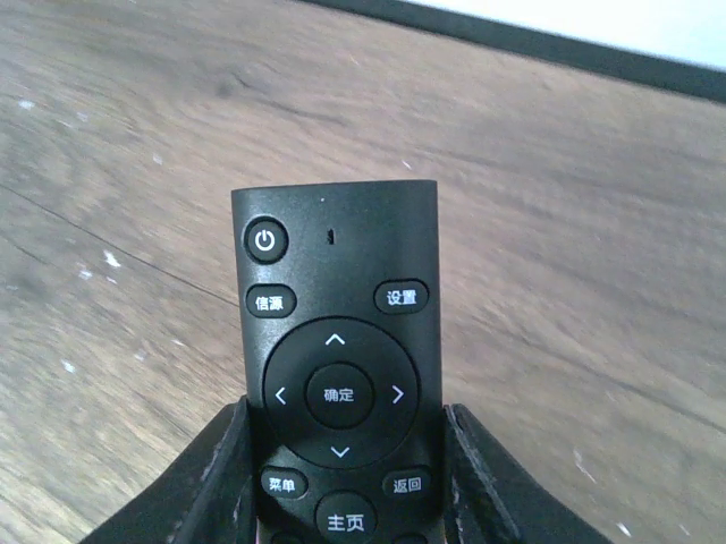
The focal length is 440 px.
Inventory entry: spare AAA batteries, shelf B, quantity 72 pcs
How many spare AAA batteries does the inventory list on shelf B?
The inventory lists 72 pcs of spare AAA batteries on shelf B.
I want the one farther from the camera, point x=515, y=268 or point x=609, y=513. Answer in a sentence.
Point x=515, y=268 is deeper.
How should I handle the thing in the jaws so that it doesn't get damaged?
Grip it gently by its sides, and avoid squeezing hard or pressing its buttons.
between point x=669, y=288 and the remote located at x=335, y=295 which is further from camera
Answer in a sentence.
That would be point x=669, y=288.
How far is point x=556, y=28 from where the picture was taken? A rough figure will do. Tell me briefly.
Estimated at 30 centimetres.
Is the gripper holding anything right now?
Yes, it has a black remote control between its two fingers.
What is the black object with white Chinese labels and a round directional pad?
A remote control
